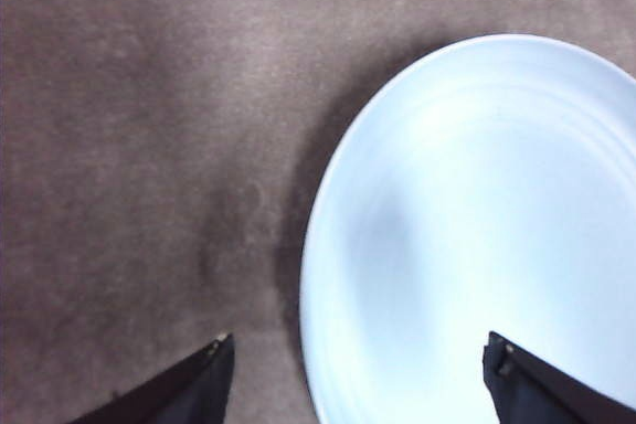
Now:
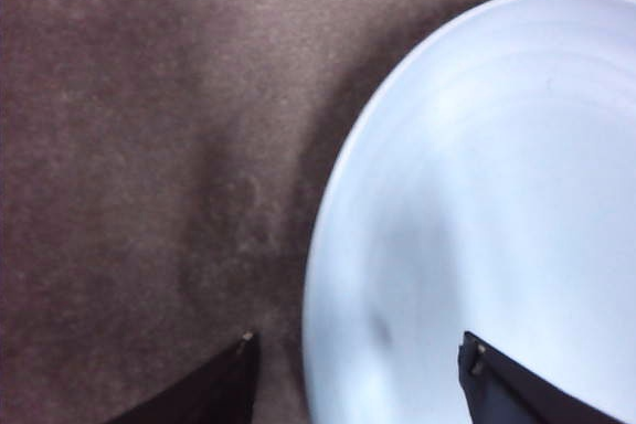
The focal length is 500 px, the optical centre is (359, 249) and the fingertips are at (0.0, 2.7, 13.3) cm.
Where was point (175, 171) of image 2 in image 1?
[197, 178]
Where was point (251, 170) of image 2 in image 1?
[257, 178]
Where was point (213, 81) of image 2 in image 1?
[228, 106]
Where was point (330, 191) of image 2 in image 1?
[321, 196]
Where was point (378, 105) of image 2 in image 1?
[359, 126]
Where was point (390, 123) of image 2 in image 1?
[368, 141]
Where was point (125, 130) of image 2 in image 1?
[158, 145]
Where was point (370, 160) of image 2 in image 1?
[353, 171]
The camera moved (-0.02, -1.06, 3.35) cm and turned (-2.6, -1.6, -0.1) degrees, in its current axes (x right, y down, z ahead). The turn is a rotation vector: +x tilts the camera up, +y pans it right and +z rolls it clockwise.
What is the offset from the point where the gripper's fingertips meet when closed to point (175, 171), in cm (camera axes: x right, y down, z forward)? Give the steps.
Match in image 1: (197, 178)
Lens distortion: small
Without the rotation = (197, 178) rotated by (2.6, 1.6, 0.1) degrees = (211, 155)
Disparity in x = 211 - 175 = 36 px
Pixels from centre = 211 - 359 = -148 px
Depth = (focal length * move right - pixels from centre * move ahead) / disparity = (500 * (-0.02) - (-148) * 3.35) / 36 = (-10 - (-495.8)) / 36 = 485.8 / 36 = 13.5 cm
Right of the camera = (x - centre x) * depth / focal length = (175 - 359) * 13.5 / 500 = -5.0 cm
Down from the camera = (y - centre y) * depth / focal length = (171 - 249) * 13.5 / 500 = -2.1 cm
Offset = (right, down, depth) - fingertips = (-5.0, -2.1, 13.5) - (0.0, 2.7, 13.3) = (-5.0, -4.8, 0.2) cm
Would closing now pinch that exact spot? no
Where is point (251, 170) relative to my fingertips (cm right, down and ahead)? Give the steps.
Match in image 1: (257, 178)
Lens distortion: small
Without the rotation = (257, 178) rotated by (2.6, 1.6, 0.1) degrees = (271, 155)
Disparity in x = 271 - 251 = 20 px
Pixels from centre = 271 - 359 = -88 px
Depth = (focal length * move right - pixels from centre * move ahead) / disparity = (500 * (-0.02) - (-88) * 3.35) / 20 = (-10 - (-294.8)) / 20 = 284.8 / 20 = 14.2 cm
Right of the camera = (x - centre x) * depth / focal length = (251 - 359) * 14.2 / 500 = -3.1 cm
Down from the camera = (y - centre y) * depth / focal length = (170 - 249) * 14.2 / 500 = -2.2 cm
Offset = (right, down, depth) - fingertips = (-3.1, -2.2, 14.2) - (0.0, 2.7, 13.3) = (-3.1, -4.9, 0.9) cm
Would closing now pinch that exact spot? no
